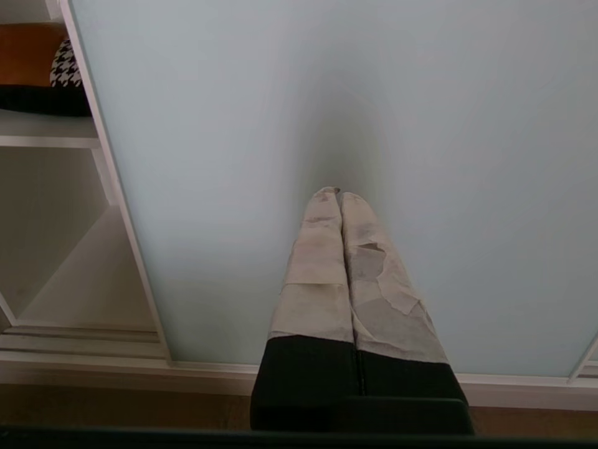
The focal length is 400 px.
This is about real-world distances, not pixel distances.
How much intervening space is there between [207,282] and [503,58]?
0.532 meters

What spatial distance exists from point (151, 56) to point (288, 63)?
0.532 feet

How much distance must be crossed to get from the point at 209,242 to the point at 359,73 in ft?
1.101

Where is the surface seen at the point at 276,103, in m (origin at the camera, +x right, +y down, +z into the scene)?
(-0.028, -0.150, 0.497)

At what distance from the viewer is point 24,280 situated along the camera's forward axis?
0.871 meters

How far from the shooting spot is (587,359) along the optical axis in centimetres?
74.1

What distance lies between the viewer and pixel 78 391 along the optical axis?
838 mm

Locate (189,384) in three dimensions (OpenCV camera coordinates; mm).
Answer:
(-229, 332, 826)

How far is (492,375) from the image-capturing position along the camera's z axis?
2.562ft

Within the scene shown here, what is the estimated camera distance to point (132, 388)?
2.763ft

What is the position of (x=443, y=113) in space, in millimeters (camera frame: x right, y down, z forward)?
(177, -136, 491)

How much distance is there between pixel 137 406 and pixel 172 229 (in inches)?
17.25

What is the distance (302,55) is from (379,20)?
0.304 ft

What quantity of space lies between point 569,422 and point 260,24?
92.7cm

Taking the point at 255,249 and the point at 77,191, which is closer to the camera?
the point at 255,249

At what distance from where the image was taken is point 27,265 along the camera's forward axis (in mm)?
879

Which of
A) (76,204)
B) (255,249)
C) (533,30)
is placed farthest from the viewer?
(76,204)

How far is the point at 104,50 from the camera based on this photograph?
0.473 metres

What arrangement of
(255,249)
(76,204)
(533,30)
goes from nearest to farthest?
(533,30)
(255,249)
(76,204)

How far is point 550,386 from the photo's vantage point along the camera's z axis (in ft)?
2.527

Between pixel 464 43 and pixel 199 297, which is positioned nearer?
pixel 464 43

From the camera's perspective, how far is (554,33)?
433 mm
